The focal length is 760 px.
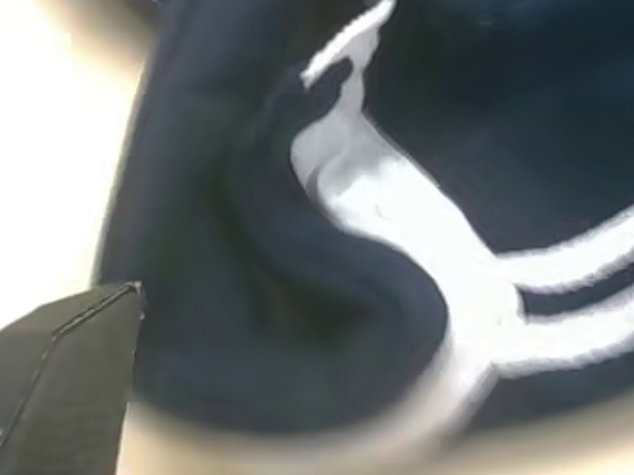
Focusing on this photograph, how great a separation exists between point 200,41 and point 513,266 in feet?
0.278

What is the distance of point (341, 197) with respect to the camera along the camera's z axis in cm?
17.3

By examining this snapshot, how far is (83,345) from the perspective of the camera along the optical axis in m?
0.080

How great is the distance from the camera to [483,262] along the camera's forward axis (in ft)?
0.566

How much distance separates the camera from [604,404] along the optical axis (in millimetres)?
167

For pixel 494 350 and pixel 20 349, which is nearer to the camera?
pixel 20 349

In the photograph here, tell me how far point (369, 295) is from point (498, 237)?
4.4 cm

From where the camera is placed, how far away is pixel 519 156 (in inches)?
7.13

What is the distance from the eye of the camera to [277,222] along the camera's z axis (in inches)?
5.60

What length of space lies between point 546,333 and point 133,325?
102mm

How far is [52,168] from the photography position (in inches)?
8.30

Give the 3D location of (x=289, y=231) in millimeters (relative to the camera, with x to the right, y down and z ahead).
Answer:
(-5, -1, 142)

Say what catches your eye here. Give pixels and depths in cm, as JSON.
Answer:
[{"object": "collar", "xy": [356, 172], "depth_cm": 17.7}]

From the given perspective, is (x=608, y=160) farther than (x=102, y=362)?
Yes

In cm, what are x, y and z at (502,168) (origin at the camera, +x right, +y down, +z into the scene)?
(4.4, -1.6, 18.1)

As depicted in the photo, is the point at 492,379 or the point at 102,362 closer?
the point at 102,362

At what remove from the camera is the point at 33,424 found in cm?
6.7
